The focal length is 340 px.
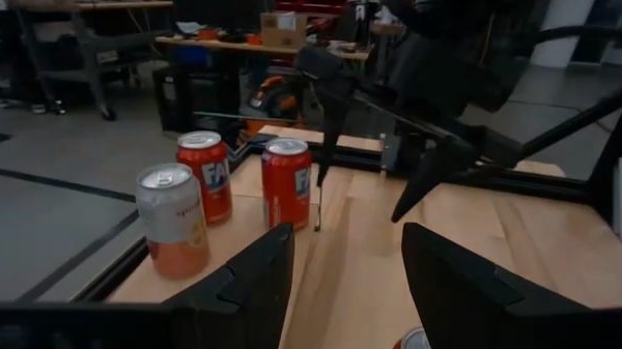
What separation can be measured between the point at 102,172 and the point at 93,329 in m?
2.74

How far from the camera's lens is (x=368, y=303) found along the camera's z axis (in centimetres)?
41.9

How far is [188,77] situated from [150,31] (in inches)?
53.77

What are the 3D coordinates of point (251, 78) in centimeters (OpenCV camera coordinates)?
(-55.9, -90.6, 319.2)

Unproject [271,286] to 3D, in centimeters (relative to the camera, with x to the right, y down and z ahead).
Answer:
(-0.9, 2.5, 7.5)

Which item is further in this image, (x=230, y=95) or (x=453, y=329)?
(x=230, y=95)

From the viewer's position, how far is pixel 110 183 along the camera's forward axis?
2227mm

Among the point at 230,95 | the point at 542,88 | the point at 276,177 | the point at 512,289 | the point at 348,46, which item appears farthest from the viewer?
the point at 542,88

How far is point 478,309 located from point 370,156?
70.9 cm

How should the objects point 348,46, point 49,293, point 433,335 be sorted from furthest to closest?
point 348,46
point 49,293
point 433,335

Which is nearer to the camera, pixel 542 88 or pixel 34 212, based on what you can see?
pixel 34 212

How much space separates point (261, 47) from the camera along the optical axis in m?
2.67

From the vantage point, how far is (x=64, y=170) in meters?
2.38

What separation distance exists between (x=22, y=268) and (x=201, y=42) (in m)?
2.02

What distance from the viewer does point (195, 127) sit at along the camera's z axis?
3.04 metres

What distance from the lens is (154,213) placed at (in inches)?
13.56

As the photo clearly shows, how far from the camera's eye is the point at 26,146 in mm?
2701

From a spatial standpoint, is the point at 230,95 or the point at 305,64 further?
the point at 230,95

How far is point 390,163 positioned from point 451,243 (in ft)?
2.11

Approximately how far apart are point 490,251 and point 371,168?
0.30 metres

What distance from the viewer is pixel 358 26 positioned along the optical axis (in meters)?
2.59

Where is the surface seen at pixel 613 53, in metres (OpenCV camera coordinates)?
(4.448, -1.787, 4.808)

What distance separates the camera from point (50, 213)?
6.302 feet
